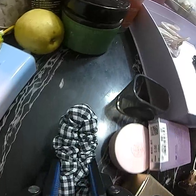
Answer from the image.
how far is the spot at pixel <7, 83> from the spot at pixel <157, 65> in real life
17.3 centimetres
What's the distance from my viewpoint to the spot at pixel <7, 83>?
11.1 centimetres
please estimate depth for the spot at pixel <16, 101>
13.7 centimetres
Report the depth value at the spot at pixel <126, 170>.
12.2 centimetres
